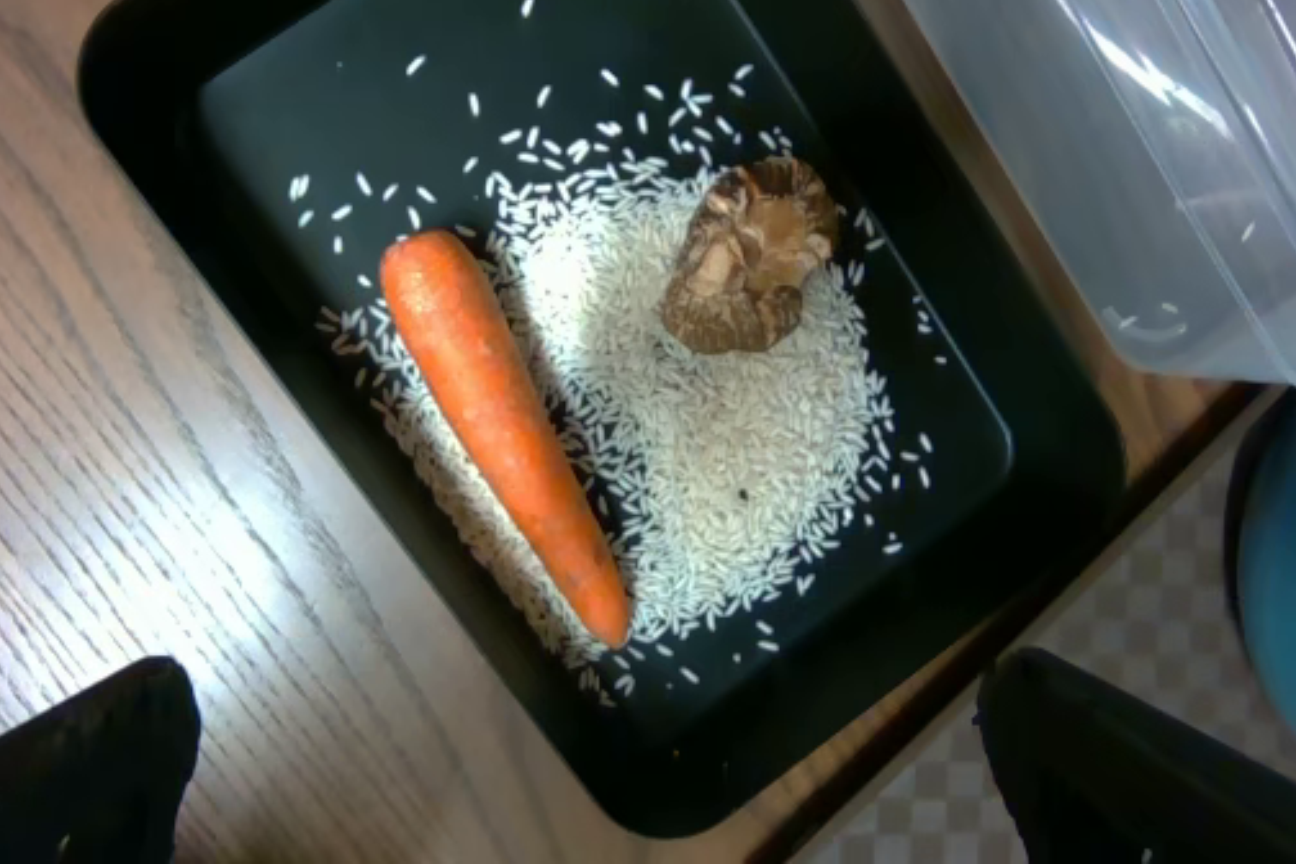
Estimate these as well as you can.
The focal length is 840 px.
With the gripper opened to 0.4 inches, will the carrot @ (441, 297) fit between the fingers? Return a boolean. False
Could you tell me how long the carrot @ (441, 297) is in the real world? 4.9 inches.
